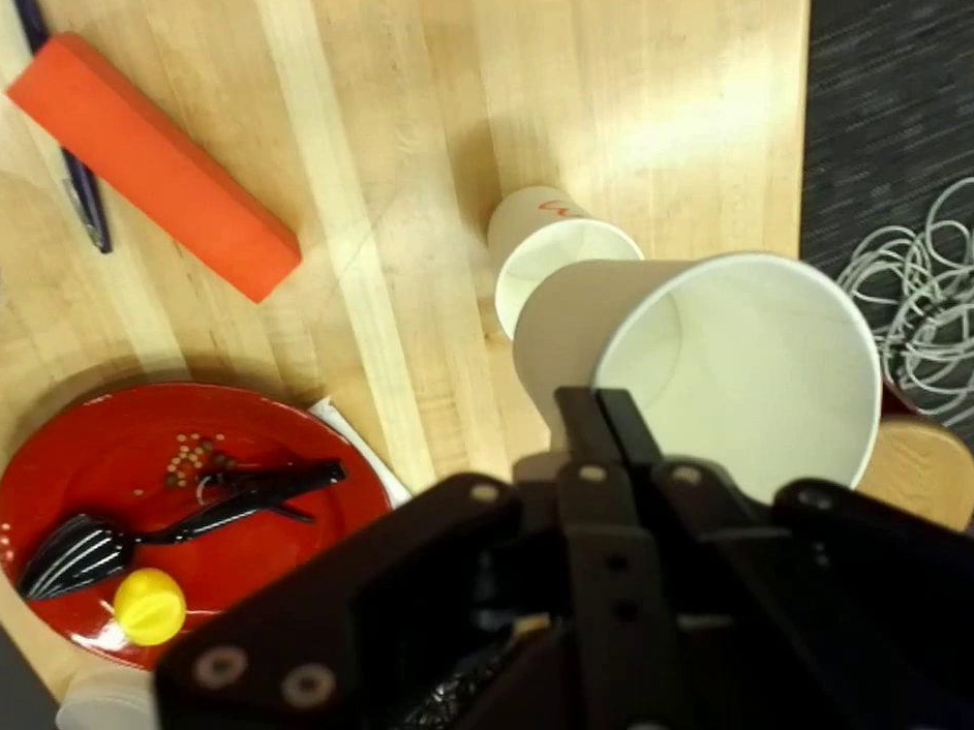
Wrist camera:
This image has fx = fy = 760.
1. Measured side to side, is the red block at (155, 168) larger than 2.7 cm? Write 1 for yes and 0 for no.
1
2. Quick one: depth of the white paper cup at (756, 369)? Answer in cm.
22.5 cm.
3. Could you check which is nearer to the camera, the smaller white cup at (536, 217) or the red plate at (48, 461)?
The smaller white cup.
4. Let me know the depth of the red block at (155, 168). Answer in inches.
14.3 in.
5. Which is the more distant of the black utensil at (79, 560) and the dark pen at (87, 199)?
The black utensil.
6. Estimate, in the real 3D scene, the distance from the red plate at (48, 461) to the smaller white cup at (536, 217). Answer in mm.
331 mm.
